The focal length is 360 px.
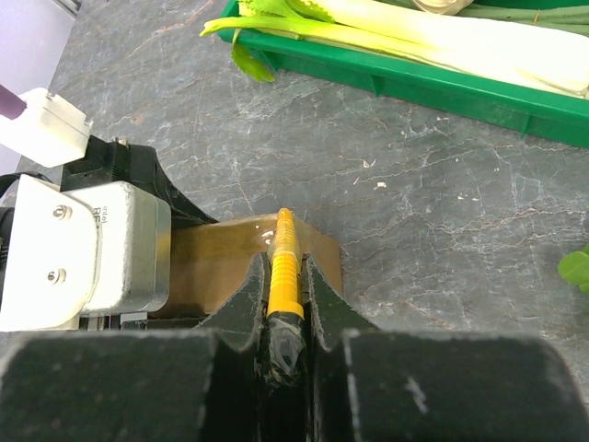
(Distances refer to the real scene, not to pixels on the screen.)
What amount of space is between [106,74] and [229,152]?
310mm

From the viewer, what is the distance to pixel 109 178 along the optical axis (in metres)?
0.117

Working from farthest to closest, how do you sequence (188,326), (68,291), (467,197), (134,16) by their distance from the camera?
(134,16)
(467,197)
(188,326)
(68,291)

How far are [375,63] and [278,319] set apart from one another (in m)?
0.247

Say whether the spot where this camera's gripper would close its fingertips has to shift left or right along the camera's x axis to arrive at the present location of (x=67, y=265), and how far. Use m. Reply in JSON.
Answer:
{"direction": "left", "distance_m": 0.066}

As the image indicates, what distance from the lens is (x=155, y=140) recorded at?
0.457 meters

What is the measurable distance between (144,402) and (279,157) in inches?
13.64

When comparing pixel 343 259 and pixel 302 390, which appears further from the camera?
pixel 343 259

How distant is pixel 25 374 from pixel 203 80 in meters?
0.469

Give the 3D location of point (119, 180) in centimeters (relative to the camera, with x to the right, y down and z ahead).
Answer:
(-5.8, -1.4, 12.0)

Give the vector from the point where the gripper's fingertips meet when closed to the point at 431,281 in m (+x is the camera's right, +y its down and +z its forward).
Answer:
(0.108, 0.027, 0.124)

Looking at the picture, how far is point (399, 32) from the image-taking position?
0.879ft

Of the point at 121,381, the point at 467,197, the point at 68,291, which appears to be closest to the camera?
the point at 121,381

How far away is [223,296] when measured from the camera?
22.5 cm

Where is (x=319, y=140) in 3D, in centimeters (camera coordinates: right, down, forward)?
(2.6, -7.9, 35.2)

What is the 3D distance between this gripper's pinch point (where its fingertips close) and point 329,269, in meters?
0.129

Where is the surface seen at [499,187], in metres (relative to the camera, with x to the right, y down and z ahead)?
(0.158, -0.026, 0.273)

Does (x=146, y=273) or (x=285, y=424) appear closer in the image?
(x=285, y=424)

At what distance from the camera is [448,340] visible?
34 millimetres

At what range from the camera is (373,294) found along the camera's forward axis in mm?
289

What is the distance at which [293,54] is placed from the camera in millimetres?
325

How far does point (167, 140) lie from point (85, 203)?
0.357 meters

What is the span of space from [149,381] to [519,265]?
281 millimetres

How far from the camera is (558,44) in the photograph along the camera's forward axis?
22.8 cm

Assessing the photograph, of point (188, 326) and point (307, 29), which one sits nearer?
point (188, 326)

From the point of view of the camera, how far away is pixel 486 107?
0.872 feet

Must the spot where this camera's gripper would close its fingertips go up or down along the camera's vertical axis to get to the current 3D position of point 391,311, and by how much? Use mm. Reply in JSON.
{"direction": "down", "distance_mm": 52}
